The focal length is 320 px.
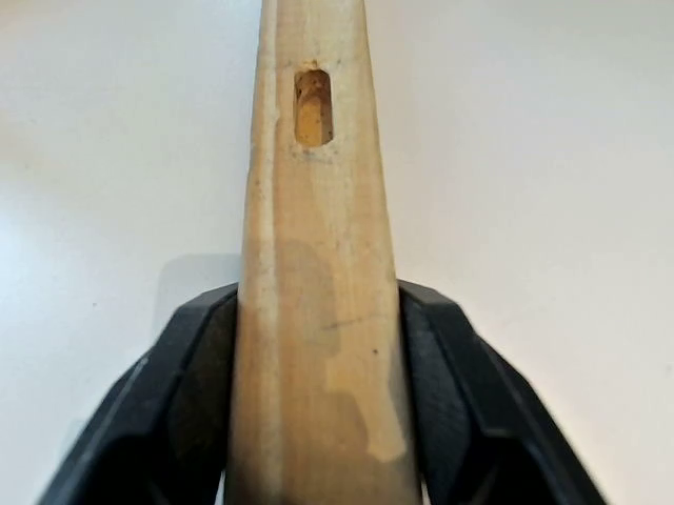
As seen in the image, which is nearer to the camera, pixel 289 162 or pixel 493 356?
pixel 493 356

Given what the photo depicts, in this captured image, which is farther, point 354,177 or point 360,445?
point 354,177

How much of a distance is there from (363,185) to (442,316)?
41 mm

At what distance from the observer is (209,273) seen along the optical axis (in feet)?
0.353

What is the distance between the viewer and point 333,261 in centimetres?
8.1

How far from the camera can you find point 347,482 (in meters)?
0.065

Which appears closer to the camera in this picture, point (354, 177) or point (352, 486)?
point (352, 486)

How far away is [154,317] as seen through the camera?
0.104m

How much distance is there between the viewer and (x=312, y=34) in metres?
0.103

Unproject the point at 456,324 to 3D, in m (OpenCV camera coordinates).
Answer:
(0.027, 0.011, 0.067)

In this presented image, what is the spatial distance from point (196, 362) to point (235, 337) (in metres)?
0.017

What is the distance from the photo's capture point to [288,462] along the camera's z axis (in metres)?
0.066

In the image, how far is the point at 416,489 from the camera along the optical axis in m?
0.066

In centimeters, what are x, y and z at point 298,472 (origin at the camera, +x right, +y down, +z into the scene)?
(-0.6, 4.1, 6.5)

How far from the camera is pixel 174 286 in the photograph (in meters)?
0.107

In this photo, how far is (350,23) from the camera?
0.105 metres

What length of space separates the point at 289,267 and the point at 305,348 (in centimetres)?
2.0

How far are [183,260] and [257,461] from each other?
0.070 metres

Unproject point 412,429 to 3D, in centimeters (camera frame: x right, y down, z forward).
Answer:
(1.8, 3.4, 6.9)

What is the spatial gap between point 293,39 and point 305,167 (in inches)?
1.87

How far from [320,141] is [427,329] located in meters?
0.063
